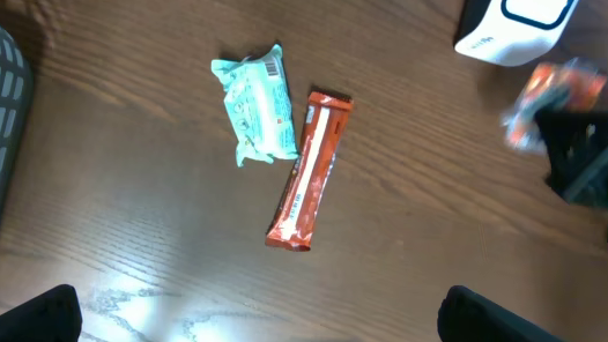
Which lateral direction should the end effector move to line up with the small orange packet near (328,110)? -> right
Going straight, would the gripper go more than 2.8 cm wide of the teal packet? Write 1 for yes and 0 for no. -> 0
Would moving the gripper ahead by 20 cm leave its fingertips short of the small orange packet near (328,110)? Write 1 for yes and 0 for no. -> 1
